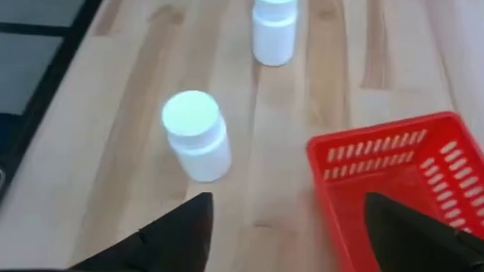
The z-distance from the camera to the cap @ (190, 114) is 8 inches.
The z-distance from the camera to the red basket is 10 inches.
